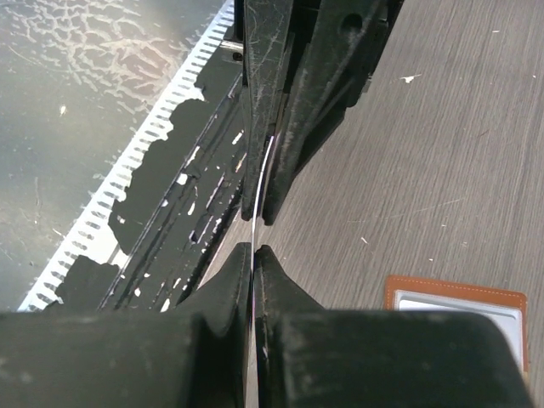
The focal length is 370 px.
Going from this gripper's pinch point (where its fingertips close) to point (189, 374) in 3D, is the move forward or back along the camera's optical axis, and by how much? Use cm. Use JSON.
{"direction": "back", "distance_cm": 11.4}

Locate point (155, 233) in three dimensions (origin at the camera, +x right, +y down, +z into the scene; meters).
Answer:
(-0.107, 0.027, 0.335)

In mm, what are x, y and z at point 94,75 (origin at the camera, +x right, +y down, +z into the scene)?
(-203, -148, 413)

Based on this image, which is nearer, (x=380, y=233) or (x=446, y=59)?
(x=380, y=233)

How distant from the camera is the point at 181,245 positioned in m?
0.330

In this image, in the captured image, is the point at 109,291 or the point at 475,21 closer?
the point at 109,291

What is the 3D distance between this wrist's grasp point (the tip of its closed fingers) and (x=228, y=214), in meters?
0.195

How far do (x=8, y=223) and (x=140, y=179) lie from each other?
0.440ft

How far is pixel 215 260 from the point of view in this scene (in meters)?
0.324

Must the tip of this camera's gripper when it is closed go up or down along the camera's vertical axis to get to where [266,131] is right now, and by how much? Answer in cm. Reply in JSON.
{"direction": "up", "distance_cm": 4.8}

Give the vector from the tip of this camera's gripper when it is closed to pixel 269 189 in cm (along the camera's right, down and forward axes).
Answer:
(0.8, -2.6, 0.0)

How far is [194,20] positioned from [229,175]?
0.712ft

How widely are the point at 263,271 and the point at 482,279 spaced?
26.9cm

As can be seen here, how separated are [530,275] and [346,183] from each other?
0.557 feet

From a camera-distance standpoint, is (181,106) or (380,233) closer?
(380,233)

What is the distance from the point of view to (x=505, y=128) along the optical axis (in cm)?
36.7

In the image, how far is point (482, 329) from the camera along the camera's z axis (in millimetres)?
34

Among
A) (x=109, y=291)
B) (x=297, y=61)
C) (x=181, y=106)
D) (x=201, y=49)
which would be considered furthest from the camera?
(x=201, y=49)

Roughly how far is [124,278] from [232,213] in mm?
111

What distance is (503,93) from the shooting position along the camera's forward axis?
384 mm

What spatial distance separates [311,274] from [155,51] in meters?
0.312

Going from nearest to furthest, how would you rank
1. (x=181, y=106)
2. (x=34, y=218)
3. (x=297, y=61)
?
(x=297, y=61) < (x=34, y=218) < (x=181, y=106)

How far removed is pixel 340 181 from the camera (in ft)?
1.151

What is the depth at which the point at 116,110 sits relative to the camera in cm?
39.1

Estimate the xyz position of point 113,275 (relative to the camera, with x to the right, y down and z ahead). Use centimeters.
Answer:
(-14.0, 6.4, 31.8)

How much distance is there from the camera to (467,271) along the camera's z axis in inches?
12.28

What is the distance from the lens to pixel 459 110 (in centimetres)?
37.7
